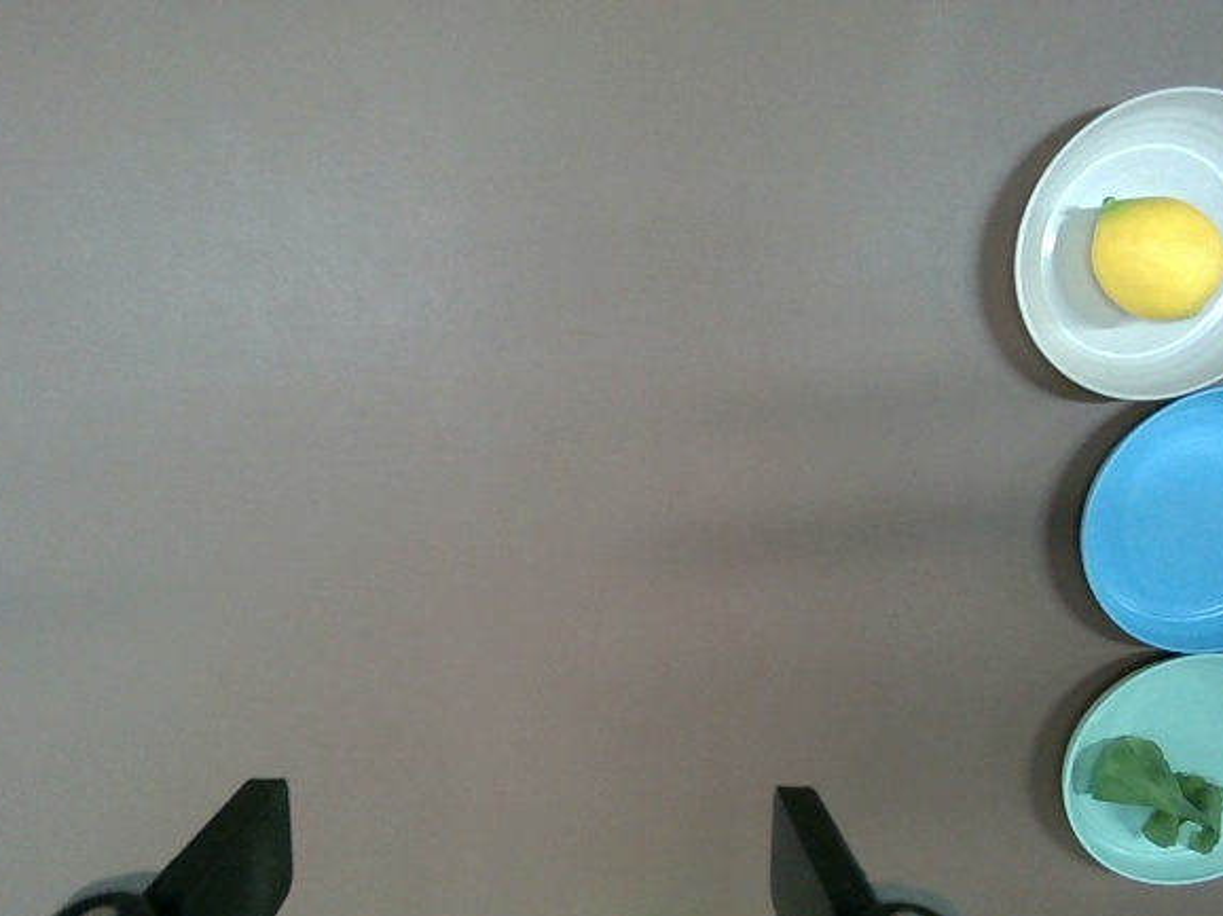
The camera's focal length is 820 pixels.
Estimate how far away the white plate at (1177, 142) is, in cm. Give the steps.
True size ≈ 19.3 cm
Edges: (1134, 100), (1134, 398)
Size in the image = 398 − 100 = 298 px
Distance from the camera = focal length × true size ÷ size in the image = 820 × 19.3 ÷ 298 = 53.1 cm
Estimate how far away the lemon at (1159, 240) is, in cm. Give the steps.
True size ≈ 7.6 cm
Edges: (1159, 197), (1159, 320)
Size in the image = 320 − 197 = 123 px
Distance from the camera = focal length × true size ÷ size in the image = 820 × 7.6 ÷ 123 = 50.7 cm
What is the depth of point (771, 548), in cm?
60.8
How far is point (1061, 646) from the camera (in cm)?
63.0
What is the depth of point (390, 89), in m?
0.533
